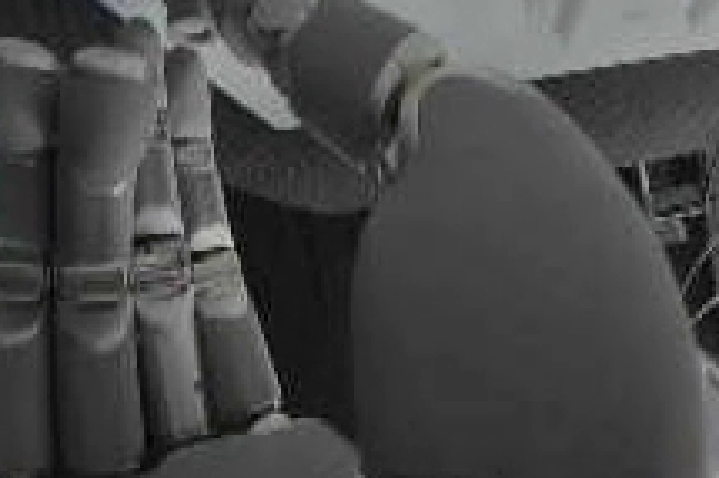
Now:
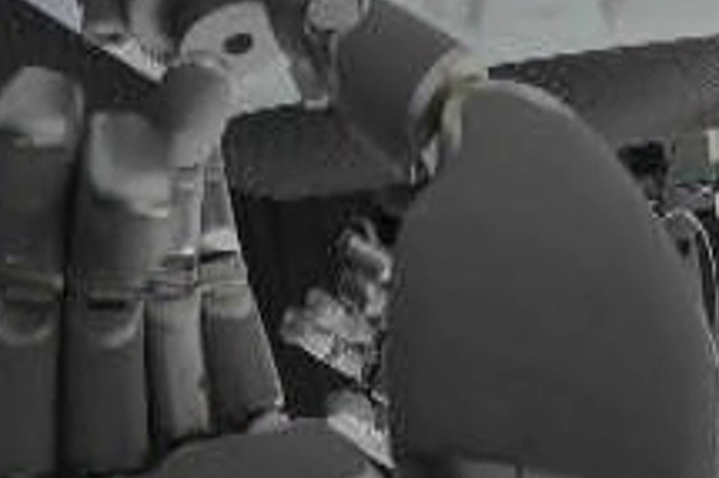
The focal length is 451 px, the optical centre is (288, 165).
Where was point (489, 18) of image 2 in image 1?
[583, 20]
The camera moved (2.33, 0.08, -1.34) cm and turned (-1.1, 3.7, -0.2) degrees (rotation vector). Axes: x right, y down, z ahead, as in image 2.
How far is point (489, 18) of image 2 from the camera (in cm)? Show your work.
Same point in image 1: (583, 20)
Lens distortion: too large to triangulate
Depth ≈ 18.2 cm
